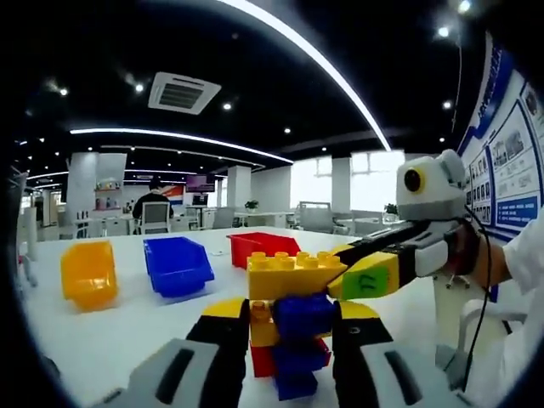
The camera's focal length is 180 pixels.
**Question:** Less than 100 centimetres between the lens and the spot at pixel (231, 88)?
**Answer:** no

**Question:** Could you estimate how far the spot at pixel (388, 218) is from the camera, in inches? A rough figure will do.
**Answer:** 114 inches

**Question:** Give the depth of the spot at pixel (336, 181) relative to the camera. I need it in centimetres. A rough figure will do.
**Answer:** 497 centimetres

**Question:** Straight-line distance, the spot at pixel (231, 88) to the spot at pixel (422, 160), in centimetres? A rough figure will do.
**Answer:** 302 centimetres

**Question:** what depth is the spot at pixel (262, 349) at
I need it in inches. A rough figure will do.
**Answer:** 4 inches

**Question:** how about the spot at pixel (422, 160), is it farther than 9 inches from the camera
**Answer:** no

